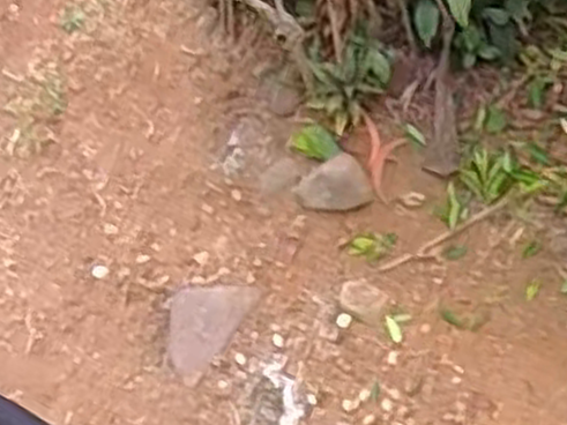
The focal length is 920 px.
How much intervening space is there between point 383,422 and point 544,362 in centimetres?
26.6

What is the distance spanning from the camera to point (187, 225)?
1603 millimetres

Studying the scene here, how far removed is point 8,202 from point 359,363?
68.0 cm

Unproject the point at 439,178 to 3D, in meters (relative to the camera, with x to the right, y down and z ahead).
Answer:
(0.263, -0.058, 1.548)

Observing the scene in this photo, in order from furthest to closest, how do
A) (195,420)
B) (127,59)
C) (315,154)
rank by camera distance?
(127,59) → (315,154) → (195,420)

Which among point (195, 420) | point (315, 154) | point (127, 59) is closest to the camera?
point (195, 420)

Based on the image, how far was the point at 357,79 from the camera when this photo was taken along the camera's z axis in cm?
150.6

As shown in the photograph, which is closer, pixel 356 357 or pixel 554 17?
pixel 356 357

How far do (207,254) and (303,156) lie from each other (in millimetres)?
234

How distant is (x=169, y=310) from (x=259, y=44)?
1.729ft

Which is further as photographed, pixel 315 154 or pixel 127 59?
pixel 127 59

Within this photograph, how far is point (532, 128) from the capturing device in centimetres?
158.4

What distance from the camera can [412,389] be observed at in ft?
4.654

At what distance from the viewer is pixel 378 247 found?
1.527 m

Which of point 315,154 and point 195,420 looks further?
point 315,154

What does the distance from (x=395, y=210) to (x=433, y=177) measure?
0.286 ft

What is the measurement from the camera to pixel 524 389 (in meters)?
1.396

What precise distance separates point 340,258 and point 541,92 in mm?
463

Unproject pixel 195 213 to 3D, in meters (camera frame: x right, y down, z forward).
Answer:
(-0.151, 0.001, 1.611)

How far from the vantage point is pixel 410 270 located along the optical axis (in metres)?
1.507

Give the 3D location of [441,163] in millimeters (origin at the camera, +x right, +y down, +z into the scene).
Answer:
(268, -83, 1551)

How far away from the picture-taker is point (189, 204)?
1616 millimetres

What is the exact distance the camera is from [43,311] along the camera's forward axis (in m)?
1.542
